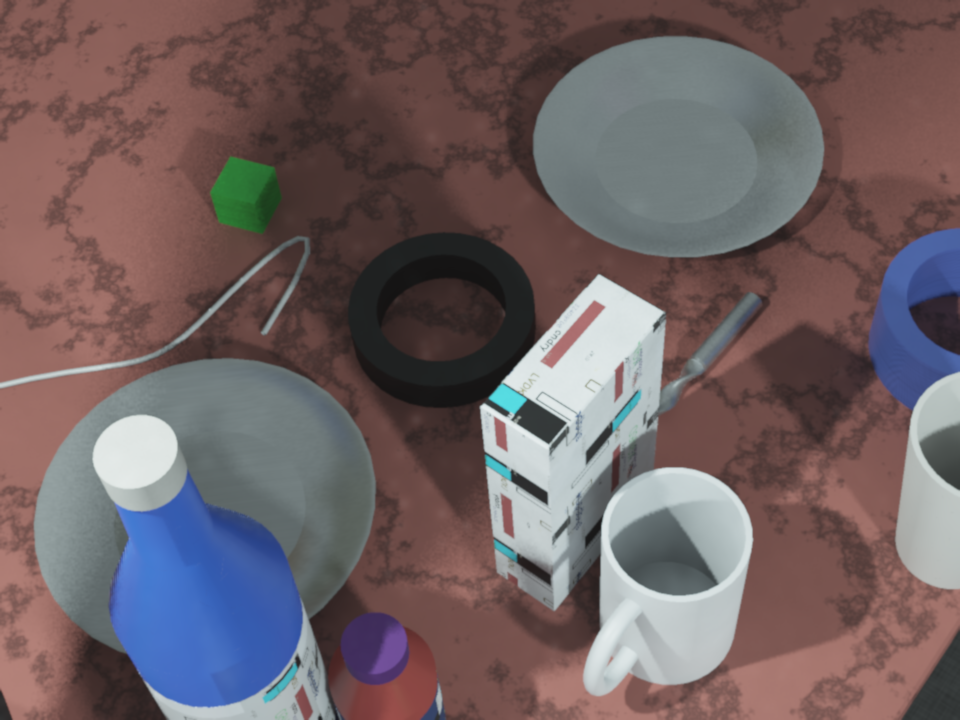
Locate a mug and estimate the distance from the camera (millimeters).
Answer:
[673,557], 856 millimeters

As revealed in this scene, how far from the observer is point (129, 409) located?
0.919 meters

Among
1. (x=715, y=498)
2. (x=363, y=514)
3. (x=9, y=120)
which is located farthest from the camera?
(x=9, y=120)

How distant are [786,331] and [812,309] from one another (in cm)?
2.3

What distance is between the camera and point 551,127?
1014 mm

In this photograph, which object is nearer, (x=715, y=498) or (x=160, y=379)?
(x=715, y=498)

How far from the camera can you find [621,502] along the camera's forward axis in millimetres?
779

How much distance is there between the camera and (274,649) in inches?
26.11

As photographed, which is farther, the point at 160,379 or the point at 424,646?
the point at 160,379

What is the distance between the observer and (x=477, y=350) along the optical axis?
0.917 m

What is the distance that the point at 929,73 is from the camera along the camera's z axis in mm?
1046

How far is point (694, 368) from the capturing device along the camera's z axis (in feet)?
3.021

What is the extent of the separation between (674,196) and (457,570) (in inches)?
11.18

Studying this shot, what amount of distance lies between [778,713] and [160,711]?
1.047 ft

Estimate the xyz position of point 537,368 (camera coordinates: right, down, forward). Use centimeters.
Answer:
(2.6, 0.4, 73.1)

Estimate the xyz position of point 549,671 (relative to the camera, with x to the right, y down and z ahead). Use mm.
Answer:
(36, 162, 834)

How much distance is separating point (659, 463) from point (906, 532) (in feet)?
0.466

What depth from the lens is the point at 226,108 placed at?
3.483 feet
